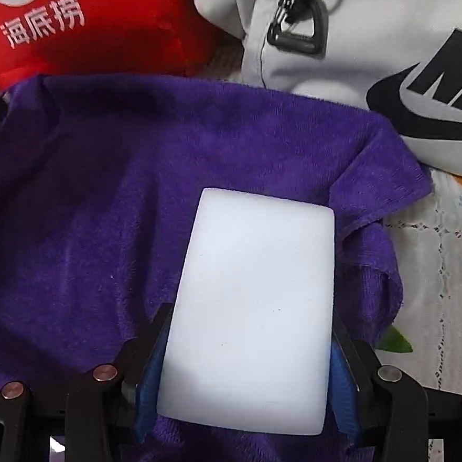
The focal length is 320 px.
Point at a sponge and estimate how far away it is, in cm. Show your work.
Pixel: (251, 313)
Edges: (175, 301), (332, 325)
Span in the image = √((332 − 175)² + (325 − 301)²) = 159 px
Actual span ≈ 5.1 cm
Depth = focal length × actual span ÷ span in the image = 320 × 5.1 ÷ 159 = 10.3 cm
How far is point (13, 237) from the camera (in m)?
0.179
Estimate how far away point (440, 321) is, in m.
0.141
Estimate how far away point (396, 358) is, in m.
0.134
